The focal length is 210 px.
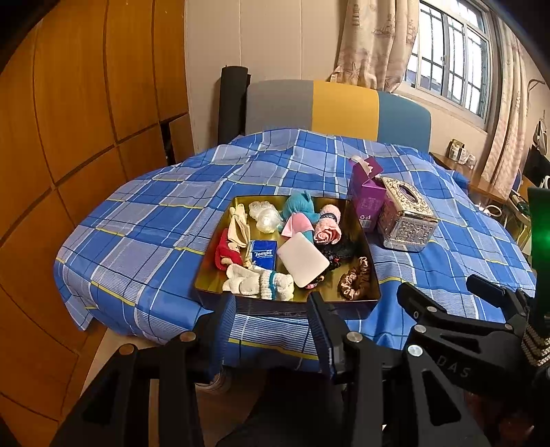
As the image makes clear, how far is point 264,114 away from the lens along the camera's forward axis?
1.051 meters

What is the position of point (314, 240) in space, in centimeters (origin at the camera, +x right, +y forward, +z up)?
(8.5, 39.4, -0.1)

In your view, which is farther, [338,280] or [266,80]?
[266,80]

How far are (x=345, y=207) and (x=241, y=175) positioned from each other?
37.1 centimetres

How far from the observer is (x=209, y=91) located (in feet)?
3.908

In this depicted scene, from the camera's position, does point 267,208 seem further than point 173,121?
No

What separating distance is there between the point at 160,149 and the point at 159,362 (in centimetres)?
133.4

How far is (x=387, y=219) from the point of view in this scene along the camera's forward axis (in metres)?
0.395

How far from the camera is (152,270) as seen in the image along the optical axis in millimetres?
381

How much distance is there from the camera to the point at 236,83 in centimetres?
102.9

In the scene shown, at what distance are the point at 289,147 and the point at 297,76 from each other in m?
0.720

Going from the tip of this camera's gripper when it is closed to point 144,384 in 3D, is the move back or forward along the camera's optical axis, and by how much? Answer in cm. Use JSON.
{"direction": "back", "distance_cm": 7.2}

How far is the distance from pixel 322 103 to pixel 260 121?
0.366 m

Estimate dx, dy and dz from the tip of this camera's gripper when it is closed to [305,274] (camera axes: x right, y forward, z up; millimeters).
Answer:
(54, 180, -17)

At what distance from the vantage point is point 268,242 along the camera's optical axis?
0.395 metres

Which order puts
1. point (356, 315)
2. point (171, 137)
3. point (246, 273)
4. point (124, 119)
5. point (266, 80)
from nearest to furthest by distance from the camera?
point (356, 315) < point (246, 273) < point (124, 119) < point (266, 80) < point (171, 137)

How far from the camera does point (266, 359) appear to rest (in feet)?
0.925

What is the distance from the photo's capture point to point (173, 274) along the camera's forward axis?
1.219 feet

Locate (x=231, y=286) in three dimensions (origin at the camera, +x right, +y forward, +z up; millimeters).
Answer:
(-60, 325, -73)

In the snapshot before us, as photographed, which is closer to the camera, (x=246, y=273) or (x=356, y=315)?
(x=356, y=315)

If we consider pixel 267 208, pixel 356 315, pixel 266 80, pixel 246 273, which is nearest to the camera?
pixel 356 315

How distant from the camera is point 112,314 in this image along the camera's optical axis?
0.354 meters

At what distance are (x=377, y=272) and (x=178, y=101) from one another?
4.947 ft

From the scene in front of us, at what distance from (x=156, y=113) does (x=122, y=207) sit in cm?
74.5

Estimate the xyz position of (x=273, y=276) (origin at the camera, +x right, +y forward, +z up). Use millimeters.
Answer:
(5, 310, -55)

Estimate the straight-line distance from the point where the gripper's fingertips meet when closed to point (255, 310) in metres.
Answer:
0.181

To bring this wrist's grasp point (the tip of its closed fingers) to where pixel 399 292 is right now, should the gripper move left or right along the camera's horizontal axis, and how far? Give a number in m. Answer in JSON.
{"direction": "right", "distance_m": 0.104}
